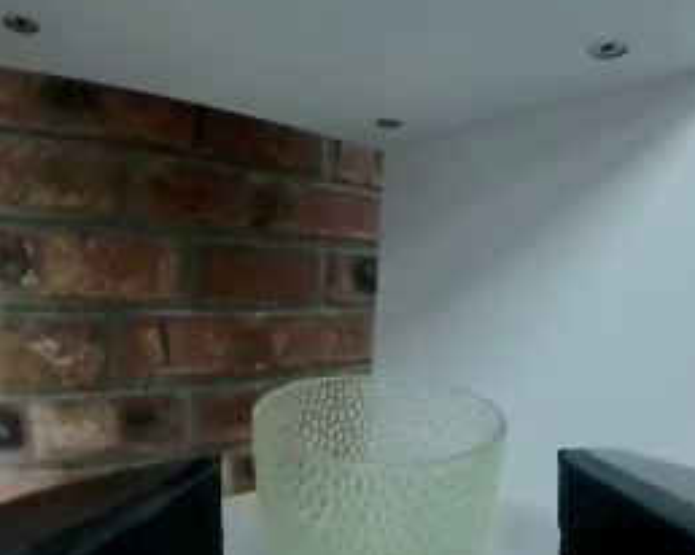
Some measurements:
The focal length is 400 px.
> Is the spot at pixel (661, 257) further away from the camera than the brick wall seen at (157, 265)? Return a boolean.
False
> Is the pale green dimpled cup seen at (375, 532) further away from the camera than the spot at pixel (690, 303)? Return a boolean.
False
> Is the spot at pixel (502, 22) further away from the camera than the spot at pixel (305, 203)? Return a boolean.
False
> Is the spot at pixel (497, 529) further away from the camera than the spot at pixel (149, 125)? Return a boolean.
False
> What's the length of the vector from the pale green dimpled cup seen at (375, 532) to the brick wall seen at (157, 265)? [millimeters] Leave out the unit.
254
